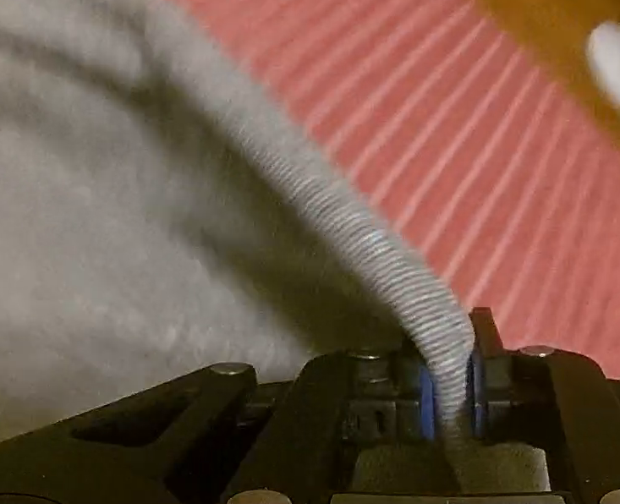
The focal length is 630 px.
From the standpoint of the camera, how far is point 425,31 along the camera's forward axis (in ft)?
0.954

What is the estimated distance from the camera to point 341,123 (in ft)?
0.835

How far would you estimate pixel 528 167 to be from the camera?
0.942ft

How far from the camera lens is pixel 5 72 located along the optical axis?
176 millimetres

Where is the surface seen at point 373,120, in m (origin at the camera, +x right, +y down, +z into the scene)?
(0.026, -0.055, 0.262)

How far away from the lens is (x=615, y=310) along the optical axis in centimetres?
27.2

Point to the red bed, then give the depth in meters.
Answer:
(359,7), 0.279 meters

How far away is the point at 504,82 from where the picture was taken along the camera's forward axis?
0.987 feet

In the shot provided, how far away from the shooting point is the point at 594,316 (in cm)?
26.6

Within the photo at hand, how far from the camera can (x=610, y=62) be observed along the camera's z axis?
1228 millimetres

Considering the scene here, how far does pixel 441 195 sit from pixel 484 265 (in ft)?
0.113

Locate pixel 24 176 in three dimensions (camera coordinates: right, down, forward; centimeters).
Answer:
(-8.5, -1.9, 17.4)
